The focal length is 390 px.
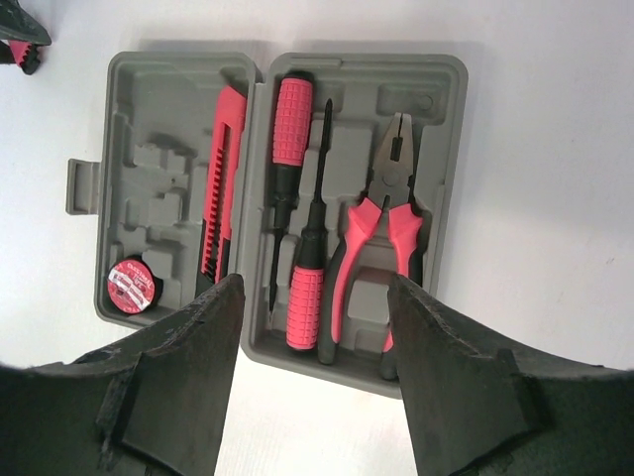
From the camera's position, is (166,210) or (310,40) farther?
(166,210)

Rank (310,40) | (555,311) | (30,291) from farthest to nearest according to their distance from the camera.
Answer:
(30,291) > (310,40) > (555,311)

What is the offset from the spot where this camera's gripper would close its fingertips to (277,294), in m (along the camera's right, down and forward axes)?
(-0.027, 0.021, 0.114)

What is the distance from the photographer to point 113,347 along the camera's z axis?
8.1 cm

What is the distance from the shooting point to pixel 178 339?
8.5 cm

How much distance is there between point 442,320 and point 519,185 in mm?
165

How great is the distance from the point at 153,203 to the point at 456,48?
0.756ft

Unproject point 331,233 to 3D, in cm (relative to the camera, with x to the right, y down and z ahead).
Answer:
(0.7, -0.3, 25.1)

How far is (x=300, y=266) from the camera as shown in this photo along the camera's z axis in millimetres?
248

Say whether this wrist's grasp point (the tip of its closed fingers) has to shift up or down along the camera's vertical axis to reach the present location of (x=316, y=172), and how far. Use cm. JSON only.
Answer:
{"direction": "up", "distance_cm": 5.8}

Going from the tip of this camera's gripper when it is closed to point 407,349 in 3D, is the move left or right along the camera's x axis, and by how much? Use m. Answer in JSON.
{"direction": "right", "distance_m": 0.029}

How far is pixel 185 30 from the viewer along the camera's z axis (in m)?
0.287

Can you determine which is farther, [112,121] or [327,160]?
[112,121]

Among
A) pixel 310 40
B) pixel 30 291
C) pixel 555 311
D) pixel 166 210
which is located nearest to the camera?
pixel 555 311

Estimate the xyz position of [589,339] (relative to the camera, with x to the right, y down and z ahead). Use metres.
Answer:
(0.156, 0.059, 0.221)

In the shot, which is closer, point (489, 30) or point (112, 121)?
point (489, 30)

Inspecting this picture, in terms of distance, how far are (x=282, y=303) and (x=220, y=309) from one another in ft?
0.509

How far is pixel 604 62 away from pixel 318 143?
16.5cm

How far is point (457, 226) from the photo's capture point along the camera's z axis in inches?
9.42

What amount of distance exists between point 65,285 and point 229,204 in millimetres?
192

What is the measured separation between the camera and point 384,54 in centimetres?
22.2

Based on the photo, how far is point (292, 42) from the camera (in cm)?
26.3

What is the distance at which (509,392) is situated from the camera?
0.057 meters

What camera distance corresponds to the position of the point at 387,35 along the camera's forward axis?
0.800 ft

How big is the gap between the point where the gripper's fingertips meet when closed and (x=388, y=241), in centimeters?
10.3

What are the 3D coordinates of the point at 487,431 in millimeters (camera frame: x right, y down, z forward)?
(28, 33, 64)

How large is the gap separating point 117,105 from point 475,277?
0.280m
